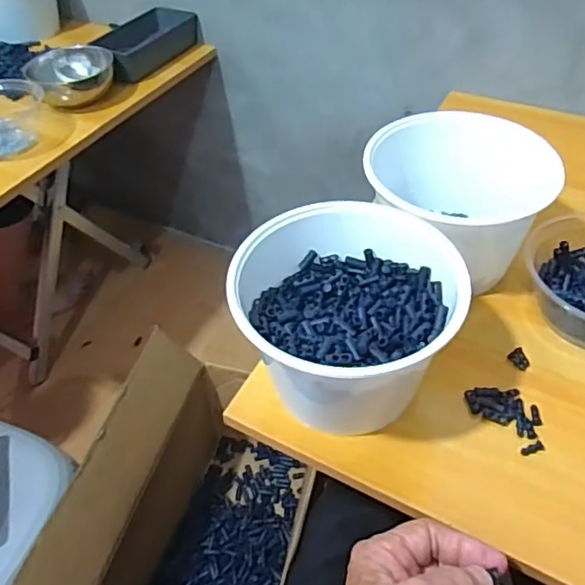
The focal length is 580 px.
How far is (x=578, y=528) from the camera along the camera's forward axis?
0.405 metres

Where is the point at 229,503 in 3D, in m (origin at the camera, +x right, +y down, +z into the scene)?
(-0.099, 0.326, 0.931)

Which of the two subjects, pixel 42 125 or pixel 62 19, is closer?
pixel 42 125

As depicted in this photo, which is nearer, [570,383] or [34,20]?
[570,383]

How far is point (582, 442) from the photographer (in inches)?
17.46

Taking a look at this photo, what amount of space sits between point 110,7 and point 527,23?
2.454 feet

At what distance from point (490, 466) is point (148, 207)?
1.229 meters

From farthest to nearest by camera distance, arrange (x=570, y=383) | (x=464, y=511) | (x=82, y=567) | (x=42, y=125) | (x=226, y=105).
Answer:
(x=226, y=105) → (x=42, y=125) → (x=82, y=567) → (x=570, y=383) → (x=464, y=511)

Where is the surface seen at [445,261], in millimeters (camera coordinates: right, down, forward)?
(115, -24, 435)

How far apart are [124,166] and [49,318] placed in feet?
1.577

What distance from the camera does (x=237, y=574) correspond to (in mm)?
837

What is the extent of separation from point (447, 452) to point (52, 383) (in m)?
0.869

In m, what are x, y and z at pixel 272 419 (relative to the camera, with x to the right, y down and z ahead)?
(-0.016, 0.100, 0.473)

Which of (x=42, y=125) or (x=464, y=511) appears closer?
(x=464, y=511)

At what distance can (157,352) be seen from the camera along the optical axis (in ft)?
2.595

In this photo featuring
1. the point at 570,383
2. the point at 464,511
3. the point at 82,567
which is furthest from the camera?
the point at 82,567

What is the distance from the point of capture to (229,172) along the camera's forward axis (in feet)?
3.876

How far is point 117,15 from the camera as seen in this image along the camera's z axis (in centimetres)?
105.2

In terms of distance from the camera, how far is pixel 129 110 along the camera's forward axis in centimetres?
85.8

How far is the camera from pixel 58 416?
1077 mm

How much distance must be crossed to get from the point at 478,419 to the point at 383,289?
0.124m

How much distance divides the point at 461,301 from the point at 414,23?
56.2 cm

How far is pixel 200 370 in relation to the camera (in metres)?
0.861
